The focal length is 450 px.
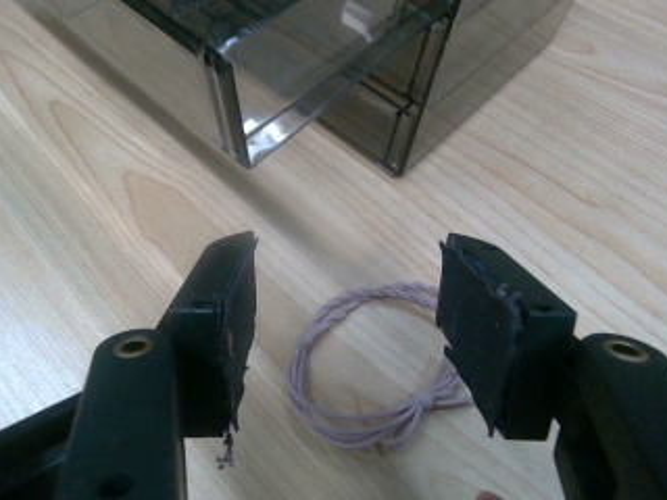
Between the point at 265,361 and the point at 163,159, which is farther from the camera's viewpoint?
the point at 163,159

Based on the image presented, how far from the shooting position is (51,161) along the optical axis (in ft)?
0.60

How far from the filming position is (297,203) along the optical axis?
0.18m

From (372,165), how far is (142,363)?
0.15 meters

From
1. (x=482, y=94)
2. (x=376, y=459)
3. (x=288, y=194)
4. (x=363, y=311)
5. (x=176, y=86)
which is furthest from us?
(x=482, y=94)

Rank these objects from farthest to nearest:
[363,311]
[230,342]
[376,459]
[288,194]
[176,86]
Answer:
1. [288,194]
2. [363,311]
3. [376,459]
4. [176,86]
5. [230,342]

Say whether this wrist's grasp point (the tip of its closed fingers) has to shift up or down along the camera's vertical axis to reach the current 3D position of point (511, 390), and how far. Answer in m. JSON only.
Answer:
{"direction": "down", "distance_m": 0.017}

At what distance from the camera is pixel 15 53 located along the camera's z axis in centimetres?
21.3

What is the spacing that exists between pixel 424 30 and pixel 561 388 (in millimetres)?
104

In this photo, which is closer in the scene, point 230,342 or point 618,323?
point 230,342

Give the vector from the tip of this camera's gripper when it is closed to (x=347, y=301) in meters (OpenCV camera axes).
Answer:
(0.003, 0.012, 0.051)

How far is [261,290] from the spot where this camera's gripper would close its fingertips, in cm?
5.8

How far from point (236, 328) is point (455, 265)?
45 millimetres

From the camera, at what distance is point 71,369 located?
143 mm

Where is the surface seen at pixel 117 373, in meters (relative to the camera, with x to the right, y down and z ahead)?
(-0.030, 0.017, 0.061)

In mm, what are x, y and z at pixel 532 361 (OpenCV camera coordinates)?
(32, 18, 74)

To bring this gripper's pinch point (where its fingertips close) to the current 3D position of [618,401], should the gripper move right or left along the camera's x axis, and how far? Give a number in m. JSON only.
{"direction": "right", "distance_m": 0.035}

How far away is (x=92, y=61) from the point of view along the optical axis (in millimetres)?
215

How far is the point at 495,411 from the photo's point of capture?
0.257 ft

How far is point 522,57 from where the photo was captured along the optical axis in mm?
216

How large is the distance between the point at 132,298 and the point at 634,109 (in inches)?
9.55

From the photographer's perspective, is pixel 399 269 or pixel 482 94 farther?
pixel 482 94

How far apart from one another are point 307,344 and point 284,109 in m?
0.08

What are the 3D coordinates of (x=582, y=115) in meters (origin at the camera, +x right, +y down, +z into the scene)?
(0.117, -0.064, 0.222)

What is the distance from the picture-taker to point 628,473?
54 millimetres

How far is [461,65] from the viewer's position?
6.36 inches

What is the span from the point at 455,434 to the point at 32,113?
0.714 ft
